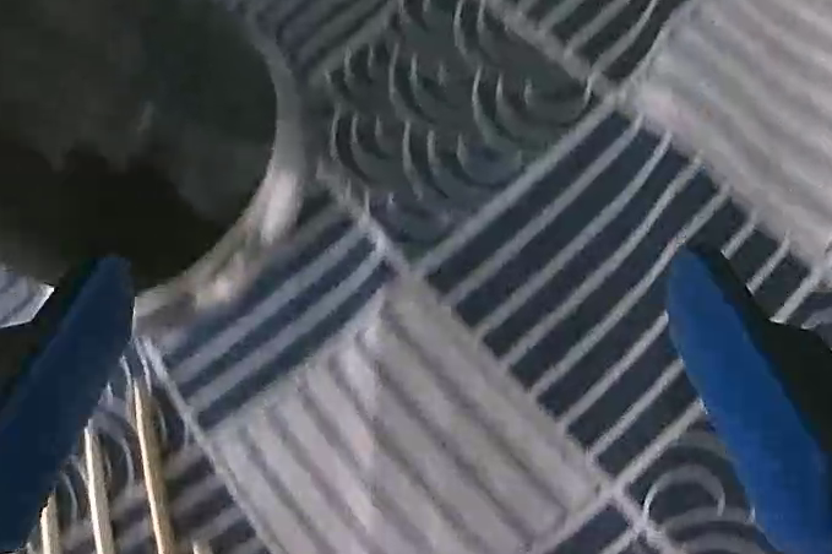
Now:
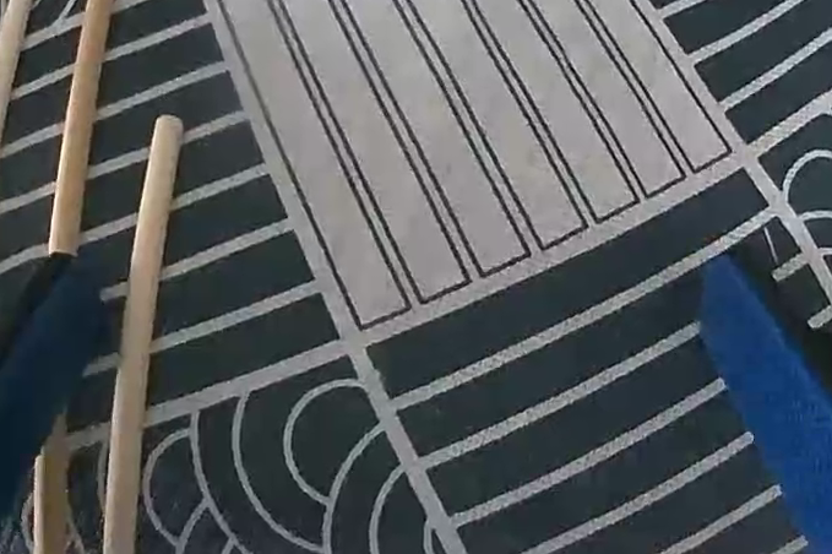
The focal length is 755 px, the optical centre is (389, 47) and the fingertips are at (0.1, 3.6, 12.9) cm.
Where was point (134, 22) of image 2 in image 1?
[178, 487]
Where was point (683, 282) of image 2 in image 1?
out of view
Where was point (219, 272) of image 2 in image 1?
out of view
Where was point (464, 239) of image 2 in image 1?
out of view
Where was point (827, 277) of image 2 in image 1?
out of view
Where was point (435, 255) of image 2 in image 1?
out of view
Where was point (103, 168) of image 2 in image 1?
out of view
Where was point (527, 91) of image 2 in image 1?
[435, 488]
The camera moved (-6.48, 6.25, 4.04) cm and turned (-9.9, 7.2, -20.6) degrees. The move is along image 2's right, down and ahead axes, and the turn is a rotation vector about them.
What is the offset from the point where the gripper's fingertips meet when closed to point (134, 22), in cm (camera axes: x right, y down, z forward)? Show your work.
Same point in image 1: (178, 487)
Lens distortion: too large to triangulate
Depth ≈ 13.8 cm
Right of the camera ≈ -4.9 cm
Down from the camera ≈ -0.5 cm
From the fingertips = (right, down, depth) − fingertips = (-4.9, -0.5, 13.8) − (0.1, 3.6, 12.9) = (-5.0, -4.1, 0.9) cm
If I closed now, would that point be between the fingertips? no
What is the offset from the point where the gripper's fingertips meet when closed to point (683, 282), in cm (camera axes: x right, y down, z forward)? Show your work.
Same point in image 1: out of view, so can't triangulate
Depth ≈ 11.2 cm
Right of the camera ≈ 4.8 cm
Down from the camera ≈ 3.8 cm
From the fingertips = (right, down, depth) − fingertips = (4.8, 3.8, 11.2) − (0.1, 3.6, 12.9) = (4.7, 0.2, -1.7) cm
If I closed now, would that point be between the fingertips? maybe
